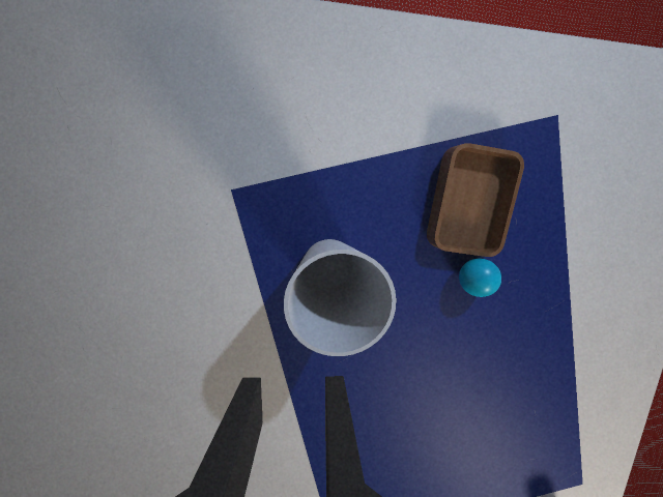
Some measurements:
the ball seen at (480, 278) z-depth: 30.1 centimeters
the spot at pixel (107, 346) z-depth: 32.4 centimeters
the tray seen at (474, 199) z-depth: 32.0 centimeters
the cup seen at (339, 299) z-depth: 29.8 centimeters
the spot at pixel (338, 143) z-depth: 30.2 centimeters
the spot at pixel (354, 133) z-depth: 30.2 centimeters
